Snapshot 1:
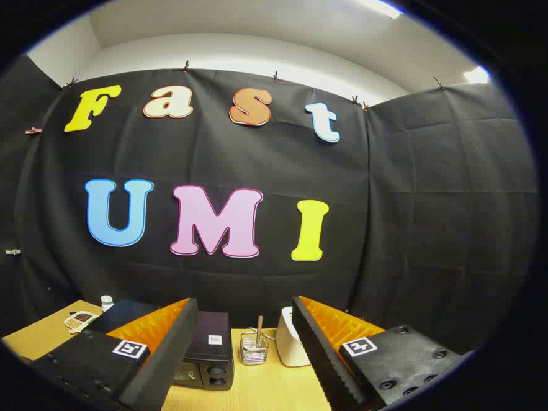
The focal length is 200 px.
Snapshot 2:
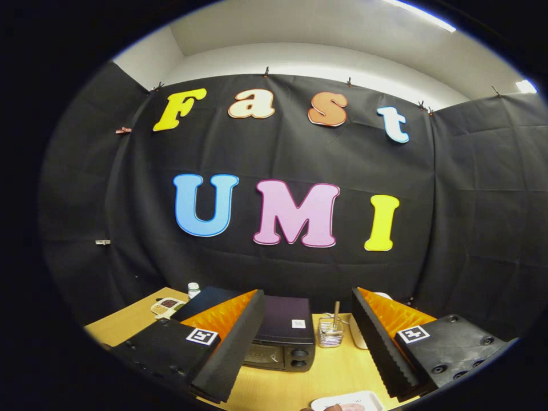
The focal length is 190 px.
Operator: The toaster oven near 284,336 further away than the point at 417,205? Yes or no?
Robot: no
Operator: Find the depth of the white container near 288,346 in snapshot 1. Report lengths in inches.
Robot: 16.8
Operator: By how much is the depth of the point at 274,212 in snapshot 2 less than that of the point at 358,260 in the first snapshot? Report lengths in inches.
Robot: 7.3
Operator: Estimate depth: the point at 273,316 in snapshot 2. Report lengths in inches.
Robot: 15.0
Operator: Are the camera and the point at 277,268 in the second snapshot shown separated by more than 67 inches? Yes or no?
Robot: no
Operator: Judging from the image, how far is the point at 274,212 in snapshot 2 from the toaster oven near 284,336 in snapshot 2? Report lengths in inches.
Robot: 22.7
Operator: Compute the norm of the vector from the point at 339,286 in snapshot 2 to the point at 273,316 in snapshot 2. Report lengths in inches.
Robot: 20.1
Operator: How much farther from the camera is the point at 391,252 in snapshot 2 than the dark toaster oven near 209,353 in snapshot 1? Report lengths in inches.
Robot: 18.9
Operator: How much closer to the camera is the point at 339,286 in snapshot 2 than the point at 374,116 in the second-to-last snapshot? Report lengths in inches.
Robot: 9.5
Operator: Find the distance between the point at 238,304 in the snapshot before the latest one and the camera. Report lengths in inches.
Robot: 30.4
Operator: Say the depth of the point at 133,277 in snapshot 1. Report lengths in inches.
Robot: 25.5
